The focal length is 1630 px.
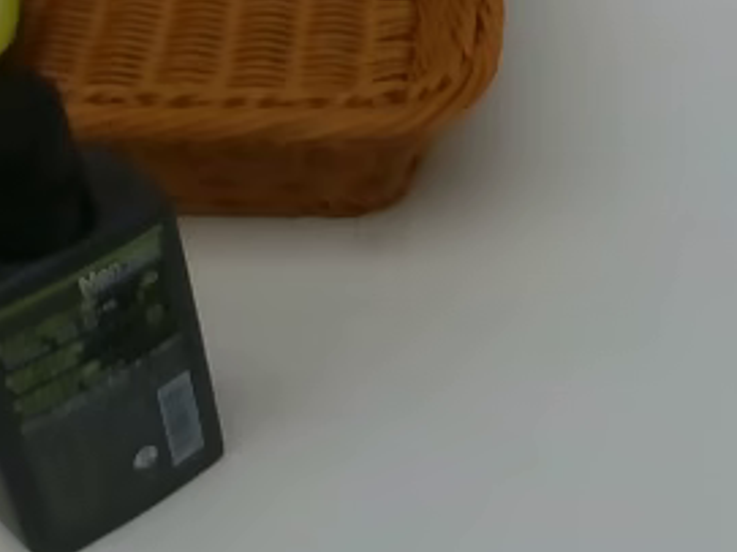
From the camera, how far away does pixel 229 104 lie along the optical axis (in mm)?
507

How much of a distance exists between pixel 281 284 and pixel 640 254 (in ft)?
0.388

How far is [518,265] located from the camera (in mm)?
539

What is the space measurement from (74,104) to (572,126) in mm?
180

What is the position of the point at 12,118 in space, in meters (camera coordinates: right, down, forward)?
(-0.079, -0.035, 0.383)

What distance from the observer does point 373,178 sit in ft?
1.764

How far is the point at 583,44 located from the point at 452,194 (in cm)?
9.9

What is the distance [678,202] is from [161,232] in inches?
8.16

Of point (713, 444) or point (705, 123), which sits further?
point (705, 123)

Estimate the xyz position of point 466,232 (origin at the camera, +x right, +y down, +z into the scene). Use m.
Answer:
(0.033, -0.015, 0.551)

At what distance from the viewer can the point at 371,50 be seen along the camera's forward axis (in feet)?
2.058

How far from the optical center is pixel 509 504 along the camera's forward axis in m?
0.465

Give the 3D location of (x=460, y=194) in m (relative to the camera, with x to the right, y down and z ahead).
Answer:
(0.032, -0.028, 0.566)

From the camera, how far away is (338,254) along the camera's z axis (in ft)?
1.794

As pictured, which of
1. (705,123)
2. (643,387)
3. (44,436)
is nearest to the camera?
(44,436)

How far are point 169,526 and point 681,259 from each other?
18.9cm

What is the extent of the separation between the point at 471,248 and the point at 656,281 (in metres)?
0.063

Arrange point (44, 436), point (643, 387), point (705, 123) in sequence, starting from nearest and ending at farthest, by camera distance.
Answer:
point (44, 436) < point (643, 387) < point (705, 123)

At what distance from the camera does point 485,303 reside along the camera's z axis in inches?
20.74

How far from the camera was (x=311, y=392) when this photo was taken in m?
0.502

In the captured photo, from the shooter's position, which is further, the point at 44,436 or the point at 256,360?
the point at 256,360

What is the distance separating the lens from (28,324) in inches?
15.97

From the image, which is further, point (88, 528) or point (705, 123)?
point (705, 123)
